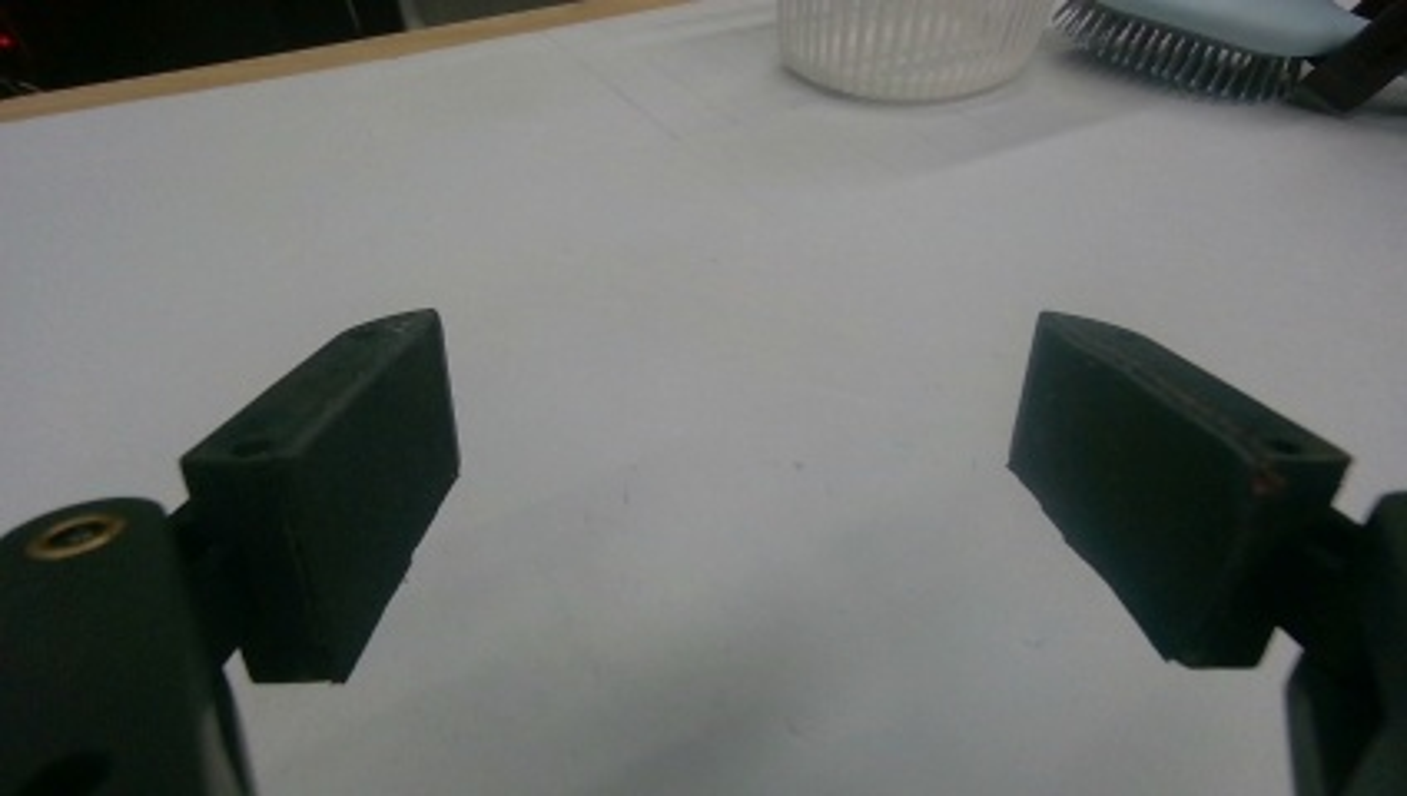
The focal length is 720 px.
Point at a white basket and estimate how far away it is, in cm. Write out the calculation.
Position in the image: (877, 48)
Edges: (781, 49), (1033, 49)
Size in the image = 1033 - 781 = 252 px
Actual size ≈ 11.4 cm
Distance = focal length * actual size / size in the image = 720 * 11.4 / 252 = 32.6 cm
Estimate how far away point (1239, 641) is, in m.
0.073
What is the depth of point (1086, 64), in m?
0.361
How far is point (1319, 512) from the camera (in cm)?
6.8
